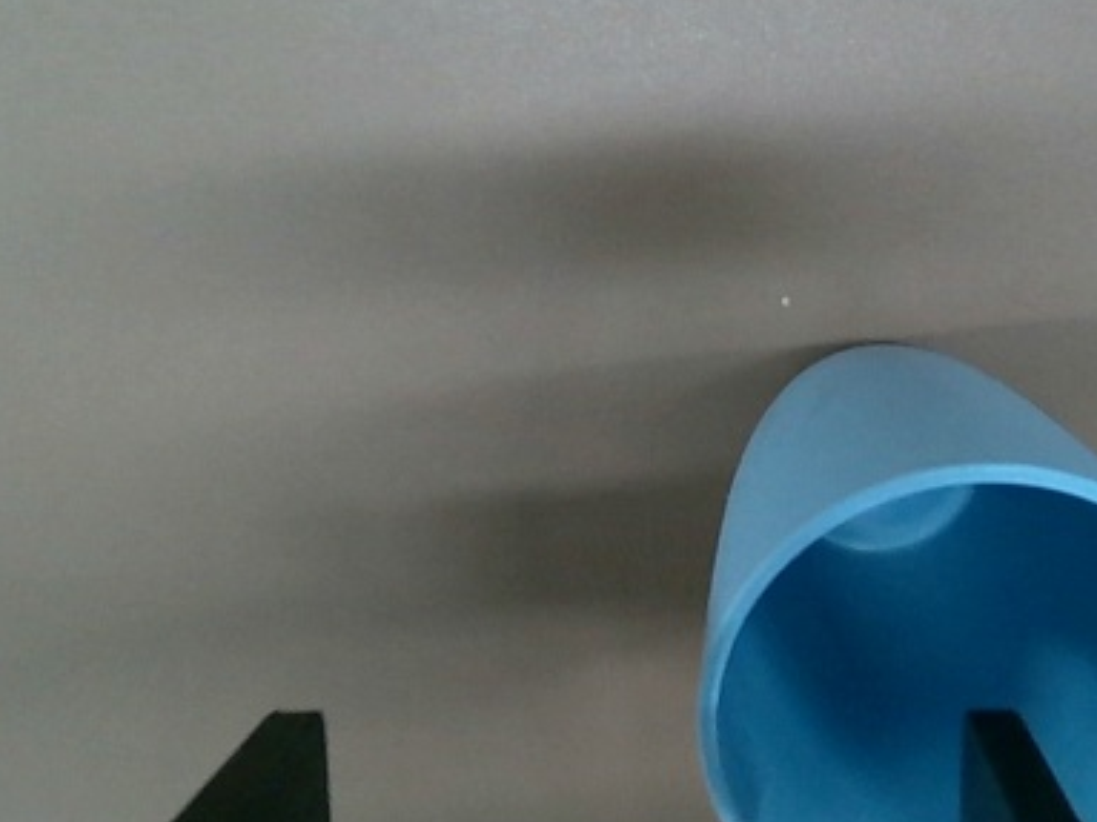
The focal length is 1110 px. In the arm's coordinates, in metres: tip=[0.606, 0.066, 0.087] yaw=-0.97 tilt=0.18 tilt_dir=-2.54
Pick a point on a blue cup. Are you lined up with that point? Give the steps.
Blue cup: pixel (938, 562)
Spot straight below the gripper: (672, 469)
Offset right in the image ≈ 0.061 m
Offset up in the image ≈ -0.020 m
Image right, in the arm's axes = (cos(yaw), sin(yaw)) = (cos(-0.97), sin(-0.97)) = (0.565, -0.825)
Image up, in the arm's axes = (-sin(yaw), cos(yaw)) = (0.825, 0.565)
Move = offset right * image right + offset up * image up = 0.061 * (0.565, -0.825) + (-0.020) * (0.825, 0.565) = (0.018, -0.062) m
Goal = tip + move = (0.606, 0.066) + (0.018, -0.062) = (0.624, 0.004) m
Distance to move = sqrt(0.018^2 + (-0.062)^2) = 0.065 m
Lined up (within 0.02 m)? 0.065 >= 0.02, so no
